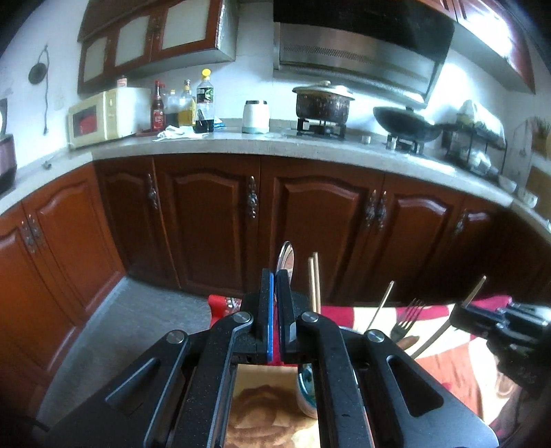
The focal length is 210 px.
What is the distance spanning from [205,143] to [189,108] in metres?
0.399

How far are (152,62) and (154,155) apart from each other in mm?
592

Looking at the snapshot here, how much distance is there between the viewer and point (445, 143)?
92.9 cm

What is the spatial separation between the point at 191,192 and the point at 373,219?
647 millimetres

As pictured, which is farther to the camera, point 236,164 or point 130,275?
point 130,275

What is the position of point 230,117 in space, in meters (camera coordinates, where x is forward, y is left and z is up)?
(1.077, 0.236, 0.614)

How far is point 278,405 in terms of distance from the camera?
24.8 cm

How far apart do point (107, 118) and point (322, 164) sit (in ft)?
3.564

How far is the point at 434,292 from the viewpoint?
0.809 metres

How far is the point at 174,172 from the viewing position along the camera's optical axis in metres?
0.682

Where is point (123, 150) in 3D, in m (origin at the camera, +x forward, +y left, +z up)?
(0.644, 0.585, 0.295)

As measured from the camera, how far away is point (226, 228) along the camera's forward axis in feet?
2.530

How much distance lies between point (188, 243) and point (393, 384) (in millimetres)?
885

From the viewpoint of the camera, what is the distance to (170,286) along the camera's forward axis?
3.287ft

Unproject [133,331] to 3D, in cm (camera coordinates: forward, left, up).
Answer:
(79.2, 69.2, -52.7)

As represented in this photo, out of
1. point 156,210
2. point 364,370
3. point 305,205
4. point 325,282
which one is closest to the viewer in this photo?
point 364,370

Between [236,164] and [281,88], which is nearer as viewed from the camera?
[236,164]

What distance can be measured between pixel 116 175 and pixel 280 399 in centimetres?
95.5

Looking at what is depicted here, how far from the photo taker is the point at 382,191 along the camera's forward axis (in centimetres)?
62.4

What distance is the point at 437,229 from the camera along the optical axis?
65.5 cm

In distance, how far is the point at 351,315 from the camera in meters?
0.353

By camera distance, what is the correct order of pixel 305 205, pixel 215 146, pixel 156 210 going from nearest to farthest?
pixel 215 146, pixel 305 205, pixel 156 210

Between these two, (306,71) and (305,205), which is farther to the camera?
(306,71)
